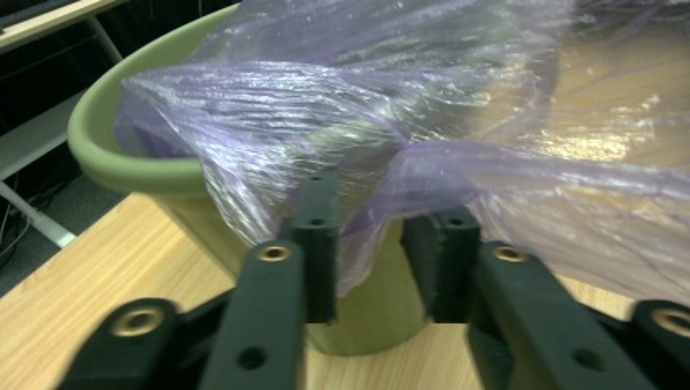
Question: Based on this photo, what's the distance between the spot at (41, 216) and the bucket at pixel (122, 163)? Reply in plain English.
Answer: Measured in 3D, the distance from the spot at (41, 216) to the bucket at pixel (122, 163) is 192.5 cm.

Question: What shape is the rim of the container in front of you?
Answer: Round.

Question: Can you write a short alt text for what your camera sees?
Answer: A robot gripper reaches toward a thin purple plastic bag draped over the rim of a green bin.

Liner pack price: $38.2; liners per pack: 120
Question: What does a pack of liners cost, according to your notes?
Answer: A pack of liners costs $38.2.

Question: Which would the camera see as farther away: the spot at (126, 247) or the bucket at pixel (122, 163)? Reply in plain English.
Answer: Ranking the spot at (126, 247) and the bucket at pixel (122, 163) by depth, the farther comes out as the spot at (126, 247).

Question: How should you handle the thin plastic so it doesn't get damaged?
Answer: Pull gently to avoid tearing it.

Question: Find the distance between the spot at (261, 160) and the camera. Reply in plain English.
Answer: The camera sees the spot at (261, 160) at a depth of 11.1 cm.

